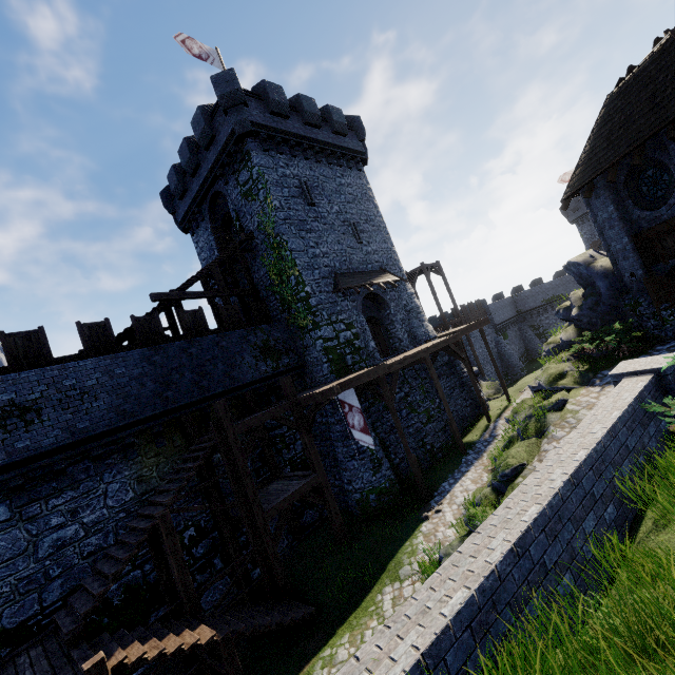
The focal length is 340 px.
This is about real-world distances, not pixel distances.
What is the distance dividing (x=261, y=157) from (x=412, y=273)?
57.5 feet

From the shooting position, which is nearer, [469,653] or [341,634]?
[469,653]

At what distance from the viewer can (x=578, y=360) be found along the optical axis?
633 inches

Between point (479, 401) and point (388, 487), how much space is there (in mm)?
8721

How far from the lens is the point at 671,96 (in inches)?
440

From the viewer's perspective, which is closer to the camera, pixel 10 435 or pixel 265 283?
pixel 10 435

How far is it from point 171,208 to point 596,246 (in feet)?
171

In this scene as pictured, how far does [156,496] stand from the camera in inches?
421

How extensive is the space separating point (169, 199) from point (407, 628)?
92.6 ft

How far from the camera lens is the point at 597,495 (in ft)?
15.2

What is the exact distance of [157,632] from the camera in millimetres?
8242

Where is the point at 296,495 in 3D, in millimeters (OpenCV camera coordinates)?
(-1490, 5785, 12383)

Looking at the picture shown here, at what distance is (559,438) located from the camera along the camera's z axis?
10.9 metres

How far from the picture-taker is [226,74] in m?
17.5

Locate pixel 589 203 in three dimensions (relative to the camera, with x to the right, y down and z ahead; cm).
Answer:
(1173, -627, 1574)

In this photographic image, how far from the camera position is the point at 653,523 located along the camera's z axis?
3932 millimetres

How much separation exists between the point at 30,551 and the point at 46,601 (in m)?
1.52

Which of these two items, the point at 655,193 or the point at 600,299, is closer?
the point at 655,193

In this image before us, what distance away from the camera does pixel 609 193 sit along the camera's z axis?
570 inches

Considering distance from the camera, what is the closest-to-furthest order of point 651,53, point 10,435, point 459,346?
point 10,435 → point 651,53 → point 459,346

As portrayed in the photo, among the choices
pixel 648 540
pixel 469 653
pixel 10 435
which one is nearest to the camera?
pixel 469 653

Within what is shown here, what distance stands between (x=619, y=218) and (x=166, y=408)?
66.5ft

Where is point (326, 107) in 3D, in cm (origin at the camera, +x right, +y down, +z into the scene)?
(-74, -1530, 2241)
